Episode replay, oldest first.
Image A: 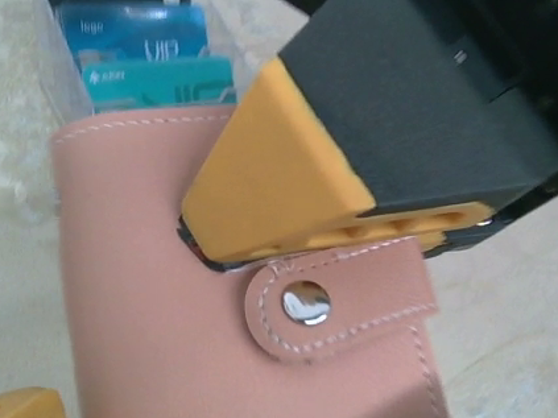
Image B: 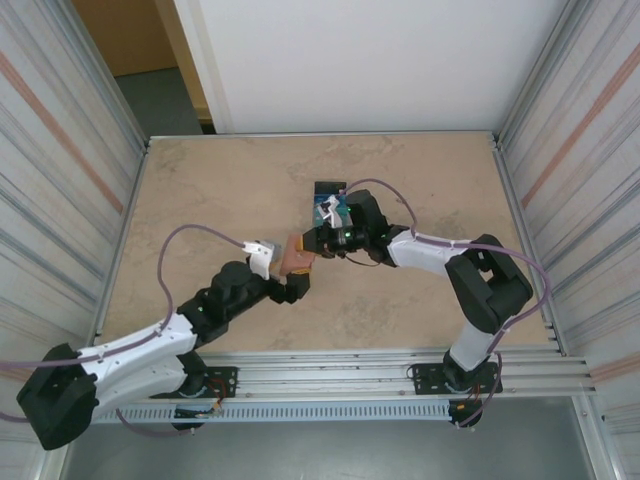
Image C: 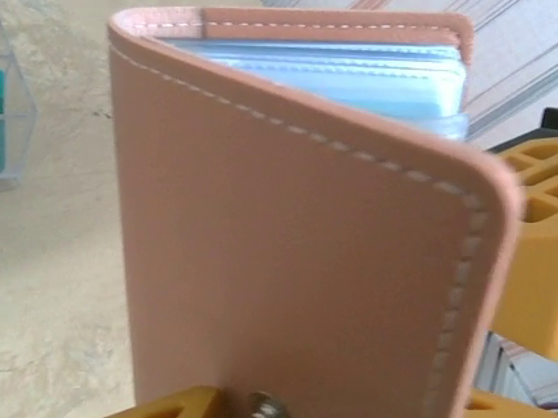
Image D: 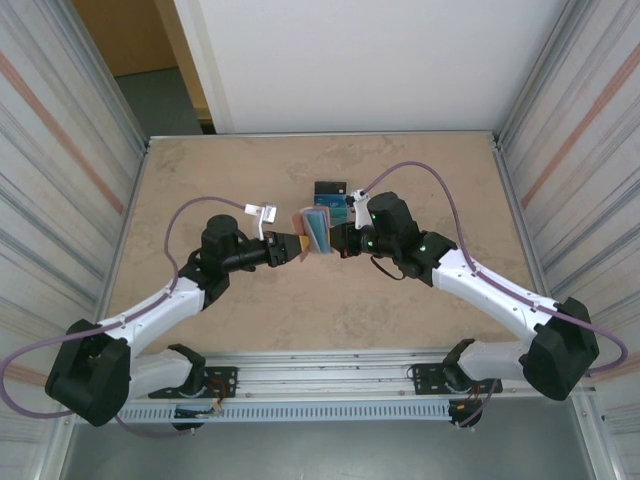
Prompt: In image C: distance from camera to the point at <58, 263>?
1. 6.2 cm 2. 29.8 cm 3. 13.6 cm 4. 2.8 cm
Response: 2

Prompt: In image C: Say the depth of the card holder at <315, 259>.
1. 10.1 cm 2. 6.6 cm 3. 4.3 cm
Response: 2

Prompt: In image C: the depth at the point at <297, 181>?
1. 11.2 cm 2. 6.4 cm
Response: 2

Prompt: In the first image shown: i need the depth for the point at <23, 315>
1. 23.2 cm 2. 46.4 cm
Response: 1

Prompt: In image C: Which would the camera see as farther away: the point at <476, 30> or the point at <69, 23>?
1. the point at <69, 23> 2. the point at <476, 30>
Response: 2

